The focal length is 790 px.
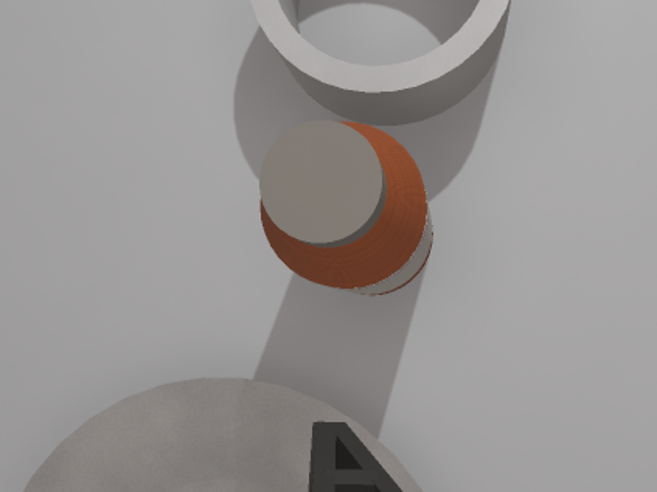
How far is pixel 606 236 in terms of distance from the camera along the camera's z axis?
0.300 meters

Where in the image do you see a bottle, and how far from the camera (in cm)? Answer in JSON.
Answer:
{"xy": [344, 204], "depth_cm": 18.9}

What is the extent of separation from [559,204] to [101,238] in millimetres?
185

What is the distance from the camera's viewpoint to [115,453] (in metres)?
0.310

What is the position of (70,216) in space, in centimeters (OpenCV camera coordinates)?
(-10.7, -1.2, 33.4)

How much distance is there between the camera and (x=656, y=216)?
11.71 inches

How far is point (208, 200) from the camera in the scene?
325 millimetres

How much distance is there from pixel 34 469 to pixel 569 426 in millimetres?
212

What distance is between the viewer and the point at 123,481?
12.22 inches

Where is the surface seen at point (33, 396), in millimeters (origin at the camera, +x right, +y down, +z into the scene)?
(-120, 61, 329)

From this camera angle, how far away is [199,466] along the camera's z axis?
0.309m

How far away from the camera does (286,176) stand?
0.630 ft

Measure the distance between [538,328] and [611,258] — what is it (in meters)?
0.038

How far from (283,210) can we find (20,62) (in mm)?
207

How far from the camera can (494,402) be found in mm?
301
